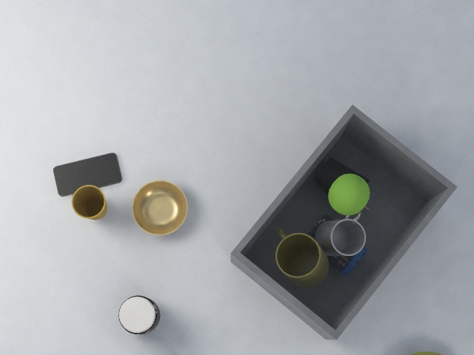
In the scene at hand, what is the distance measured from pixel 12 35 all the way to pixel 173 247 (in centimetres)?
59.7

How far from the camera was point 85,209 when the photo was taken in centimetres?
208.7

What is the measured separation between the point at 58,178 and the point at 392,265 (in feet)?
2.448

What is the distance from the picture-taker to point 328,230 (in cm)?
191.5

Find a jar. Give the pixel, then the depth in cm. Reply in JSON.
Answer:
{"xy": [139, 315], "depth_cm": 195.2}

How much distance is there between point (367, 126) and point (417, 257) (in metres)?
0.343

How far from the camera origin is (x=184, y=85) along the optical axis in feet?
7.026

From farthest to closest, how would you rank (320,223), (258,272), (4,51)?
(4,51) → (320,223) → (258,272)

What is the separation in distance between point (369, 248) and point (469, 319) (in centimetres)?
26.0

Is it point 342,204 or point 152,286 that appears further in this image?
point 152,286

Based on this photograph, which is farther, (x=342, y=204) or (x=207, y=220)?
(x=207, y=220)

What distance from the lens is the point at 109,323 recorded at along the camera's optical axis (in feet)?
6.748

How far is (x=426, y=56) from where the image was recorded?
215.5 cm

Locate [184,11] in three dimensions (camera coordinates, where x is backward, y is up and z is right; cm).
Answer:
(-216.9, 37.2, -11.7)

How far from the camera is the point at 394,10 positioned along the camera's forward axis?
2.171 m

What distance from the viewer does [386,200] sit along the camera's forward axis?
2099 mm

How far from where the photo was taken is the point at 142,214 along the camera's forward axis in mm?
2085

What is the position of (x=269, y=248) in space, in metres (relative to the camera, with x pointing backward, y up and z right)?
(-2.081, -0.154, 0.069)

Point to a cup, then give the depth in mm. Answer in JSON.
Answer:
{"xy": [89, 203], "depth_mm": 2094}
